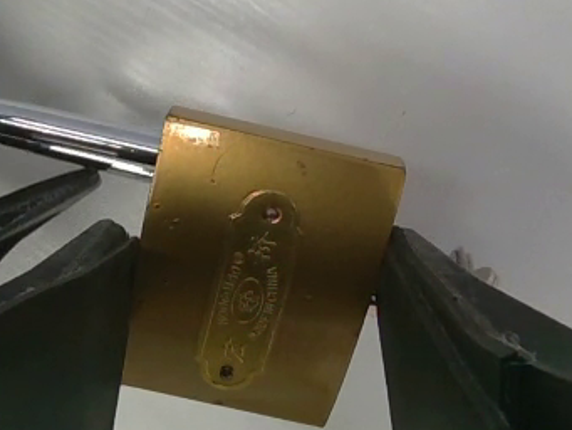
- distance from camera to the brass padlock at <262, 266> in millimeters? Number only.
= 140
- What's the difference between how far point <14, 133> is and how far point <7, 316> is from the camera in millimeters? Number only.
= 55
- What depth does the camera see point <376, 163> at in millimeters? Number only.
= 135
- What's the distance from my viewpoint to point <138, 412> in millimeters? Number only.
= 260
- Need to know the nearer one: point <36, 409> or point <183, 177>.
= point <36, 409>
